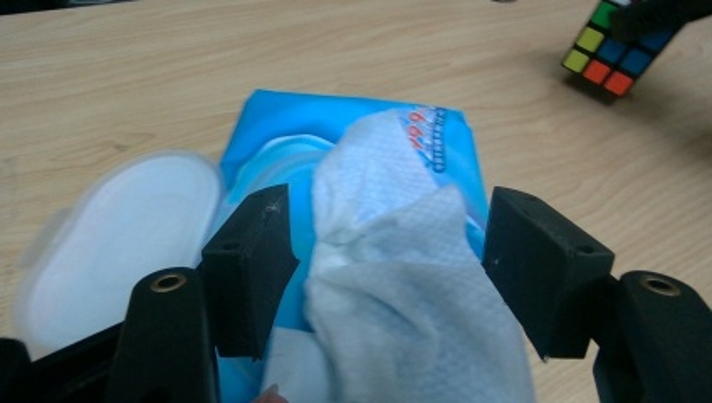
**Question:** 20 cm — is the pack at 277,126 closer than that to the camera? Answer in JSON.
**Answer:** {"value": true}

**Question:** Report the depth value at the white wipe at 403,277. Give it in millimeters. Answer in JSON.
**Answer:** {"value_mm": 121}

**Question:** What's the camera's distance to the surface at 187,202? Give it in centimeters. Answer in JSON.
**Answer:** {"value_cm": 14.2}

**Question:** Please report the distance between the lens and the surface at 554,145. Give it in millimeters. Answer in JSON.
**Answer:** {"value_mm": 271}

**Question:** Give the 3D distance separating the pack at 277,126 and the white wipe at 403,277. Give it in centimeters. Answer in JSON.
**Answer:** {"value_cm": 9.3}

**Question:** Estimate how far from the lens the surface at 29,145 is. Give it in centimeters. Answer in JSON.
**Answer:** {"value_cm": 23.4}

